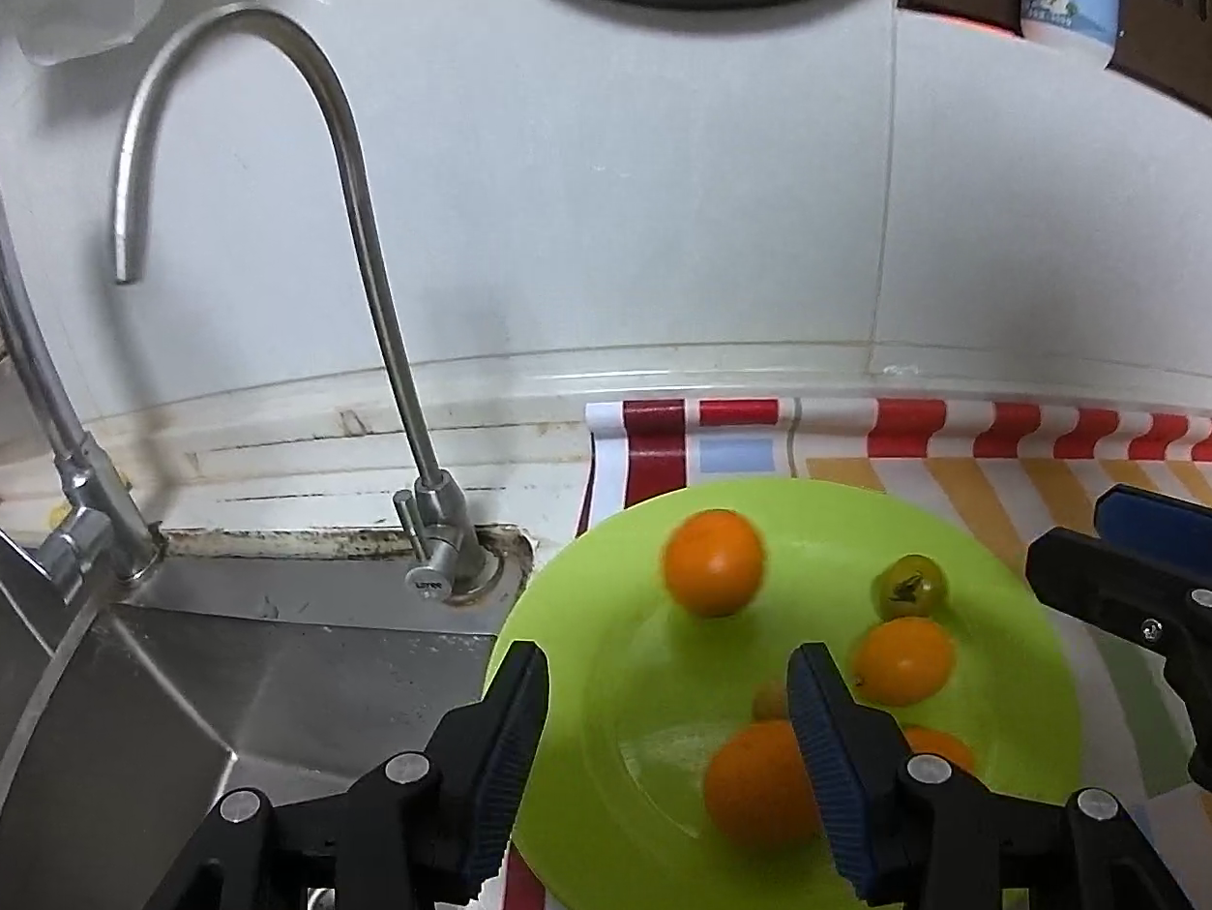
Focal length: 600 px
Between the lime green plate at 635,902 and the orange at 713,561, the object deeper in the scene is the orange.
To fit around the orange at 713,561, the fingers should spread 1.5 inches.
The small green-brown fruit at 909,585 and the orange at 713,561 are 3.1 inches apart.
